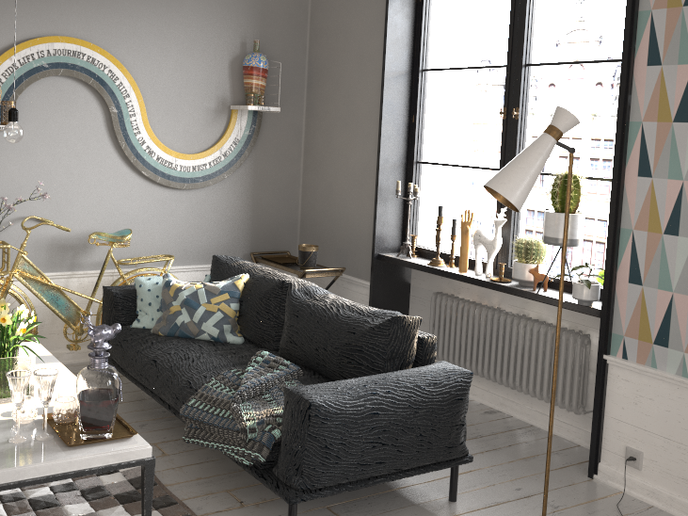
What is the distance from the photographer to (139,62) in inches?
208

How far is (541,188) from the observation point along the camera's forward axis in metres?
44.5

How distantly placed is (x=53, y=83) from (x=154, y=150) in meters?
0.78

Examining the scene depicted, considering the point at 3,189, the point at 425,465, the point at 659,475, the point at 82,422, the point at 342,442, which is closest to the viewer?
the point at 82,422

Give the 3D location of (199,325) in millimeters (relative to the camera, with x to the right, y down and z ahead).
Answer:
(-779, 360, 4469)

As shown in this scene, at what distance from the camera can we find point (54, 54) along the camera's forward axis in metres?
4.93

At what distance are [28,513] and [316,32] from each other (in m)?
3.84

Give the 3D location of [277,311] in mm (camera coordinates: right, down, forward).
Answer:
(-353, 278, 4395)

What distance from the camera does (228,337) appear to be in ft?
14.7

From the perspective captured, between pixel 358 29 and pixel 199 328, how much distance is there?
7.62ft

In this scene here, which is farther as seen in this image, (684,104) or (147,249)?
(147,249)

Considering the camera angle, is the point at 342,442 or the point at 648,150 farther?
the point at 648,150

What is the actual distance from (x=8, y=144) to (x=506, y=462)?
3.36 metres

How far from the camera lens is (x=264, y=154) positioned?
19.4 feet

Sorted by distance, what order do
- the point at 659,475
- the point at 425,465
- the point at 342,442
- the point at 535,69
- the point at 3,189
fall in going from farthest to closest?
the point at 535,69
the point at 3,189
the point at 659,475
the point at 425,465
the point at 342,442

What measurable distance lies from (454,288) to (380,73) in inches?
56.8

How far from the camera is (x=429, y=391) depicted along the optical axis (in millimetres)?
3466

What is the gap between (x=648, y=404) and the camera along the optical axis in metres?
3.84

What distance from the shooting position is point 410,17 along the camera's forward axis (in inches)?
207

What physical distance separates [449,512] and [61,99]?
3326 mm

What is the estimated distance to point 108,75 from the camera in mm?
5149

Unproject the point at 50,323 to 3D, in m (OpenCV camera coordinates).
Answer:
(-1.86, 0.42, 5.23)

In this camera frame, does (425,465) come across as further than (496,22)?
No
